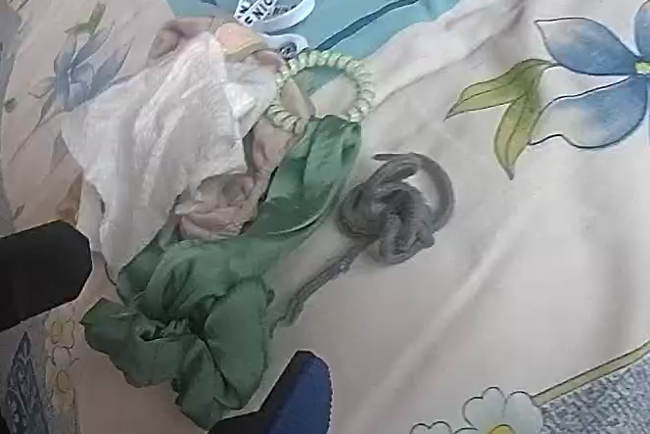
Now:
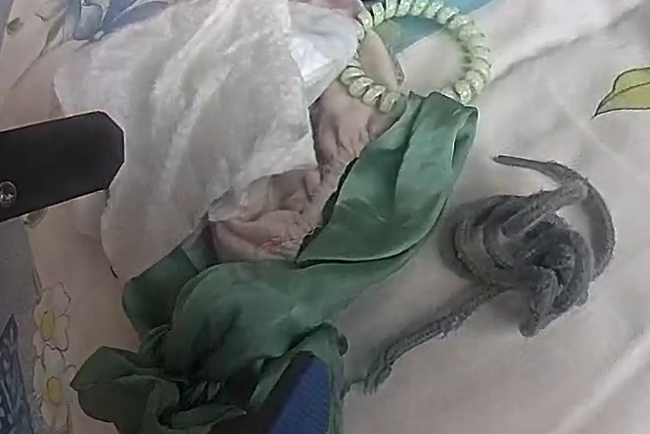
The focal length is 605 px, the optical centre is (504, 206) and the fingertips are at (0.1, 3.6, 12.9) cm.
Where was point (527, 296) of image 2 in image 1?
[382, 236]
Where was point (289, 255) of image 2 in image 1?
[232, 235]
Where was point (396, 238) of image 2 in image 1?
[304, 217]
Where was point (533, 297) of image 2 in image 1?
[384, 234]
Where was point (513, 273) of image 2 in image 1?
[377, 224]
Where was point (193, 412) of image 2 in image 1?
[166, 340]
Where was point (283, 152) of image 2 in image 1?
[222, 160]
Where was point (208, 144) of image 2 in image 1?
[172, 160]
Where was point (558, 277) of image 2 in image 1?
[401, 219]
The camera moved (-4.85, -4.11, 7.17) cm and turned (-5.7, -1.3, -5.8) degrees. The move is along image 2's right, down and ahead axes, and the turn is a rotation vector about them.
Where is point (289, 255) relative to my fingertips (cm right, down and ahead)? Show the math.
Same point in image 1: (232, 235)
Lens distortion: noticeable, but triangulation still works here
Corrected for the turn = (232, 235) rotated by (5.7, 1.3, 5.8) degrees = (249, 148)
Disparity in y = 148 - 255 = -107 px
Pixels from centre = 148 - 206 = -58 px
Depth = (focal length · move down - pixels from centre · move ahead) / disparity = (605 · (-4.11) - (-58) · 7.17) / (-107) = (-2486.55 - (-415.86)) / (-107) = -2070.69 / (-107) = 19.4 cm
Right of the camera ≈ -7.2 cm
Down from the camera ≈ 1.6 cm
Offset = (right, down, depth) - fingertips = (-7.2, 1.6, 19.4) - (0.1, 3.6, 12.9) = (-7.3, -2.0, 6.5) cm
Between the fingers? no
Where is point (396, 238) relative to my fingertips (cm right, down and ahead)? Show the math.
Same point in image 1: (304, 217)
Lens distortion: small
Corrected for the turn = (304, 217) rotated by (5.7, 1.3, 5.8) degrees = (321, 137)
Disparity in y = 137 - 238 = -101 px
Pixels from centre = 137 - 206 = -69 px
Depth = (focal length · move down - pixels from centre · move ahead) / disparity = (605 · (-4.11) - (-69) · 7.17) / (-101) = (-2486.55 - (-494.73)) / (-101) = -1991.82 / (-101) = 19.7 cm
Right of the camera = (x - centre x) · depth / focal length = (396 - 504) · 19.7 / 605 = -3.5 cm
Down from the camera = (y - centre y) · depth / focal length = (238 - 206) · 19.7 / 605 = 1.0 cm
Offset = (right, down, depth) - fingertips = (-3.5, 1.0, 19.7) - (0.1, 3.6, 12.9) = (-3.6, -2.6, 6.8) cm
Between the fingers? no
